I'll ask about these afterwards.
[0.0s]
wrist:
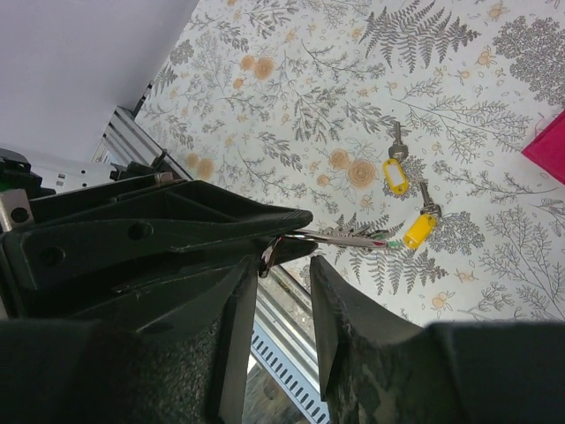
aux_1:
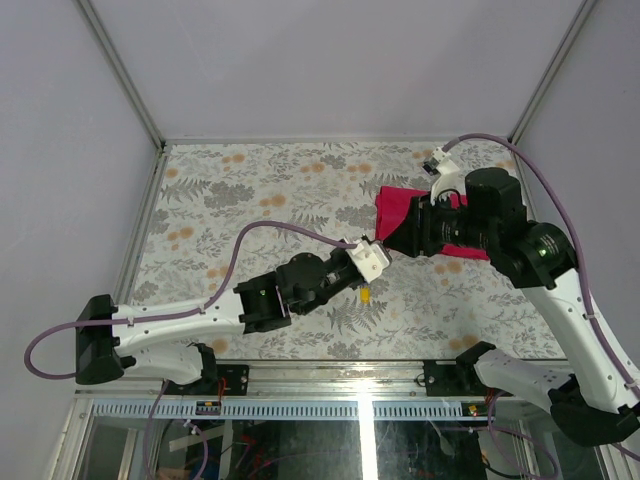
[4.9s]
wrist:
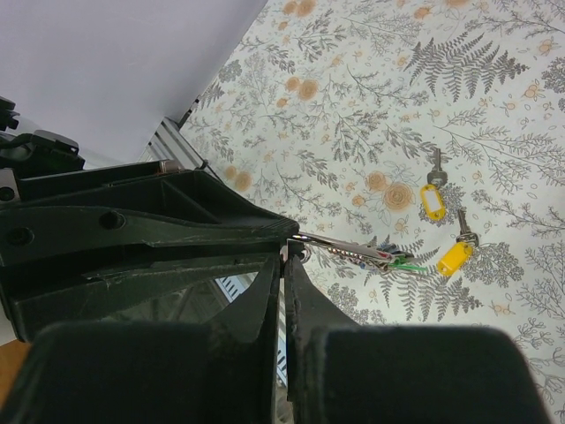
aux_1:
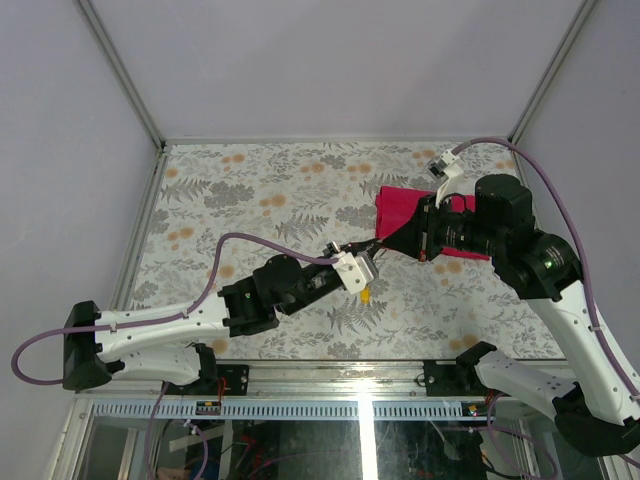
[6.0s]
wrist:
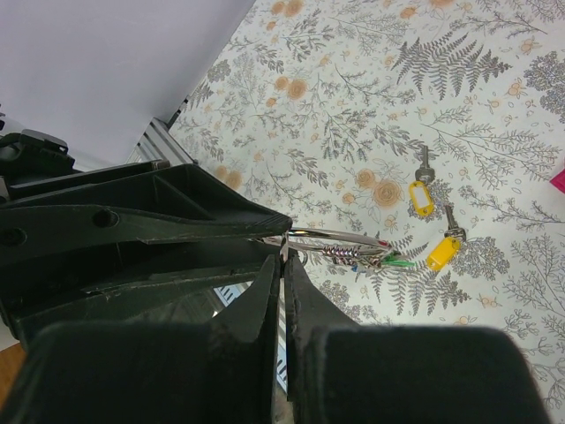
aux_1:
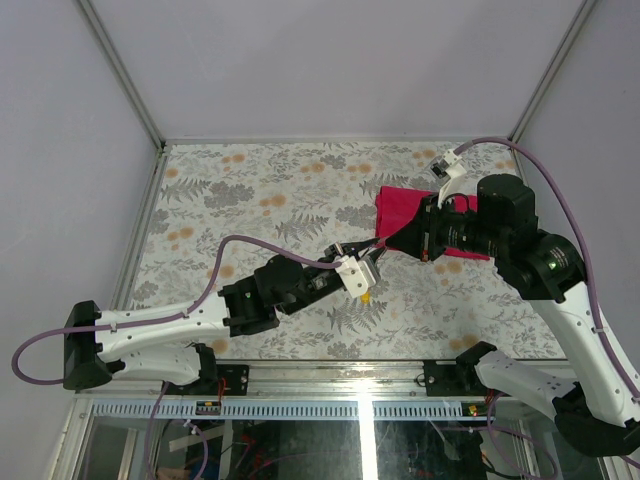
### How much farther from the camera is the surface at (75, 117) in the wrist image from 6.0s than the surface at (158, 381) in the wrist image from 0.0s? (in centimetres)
67.6

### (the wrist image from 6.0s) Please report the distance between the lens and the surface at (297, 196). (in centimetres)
56.8

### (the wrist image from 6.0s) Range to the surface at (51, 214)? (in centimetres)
13.4

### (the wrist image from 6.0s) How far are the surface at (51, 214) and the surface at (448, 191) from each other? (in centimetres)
43.8

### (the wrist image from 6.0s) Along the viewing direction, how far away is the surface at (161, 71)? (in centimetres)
76.8

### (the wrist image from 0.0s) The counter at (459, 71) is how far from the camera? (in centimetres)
43.3

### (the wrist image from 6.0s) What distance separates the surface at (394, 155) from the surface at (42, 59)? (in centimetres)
64.5

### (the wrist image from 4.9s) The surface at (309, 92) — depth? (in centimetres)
60.6

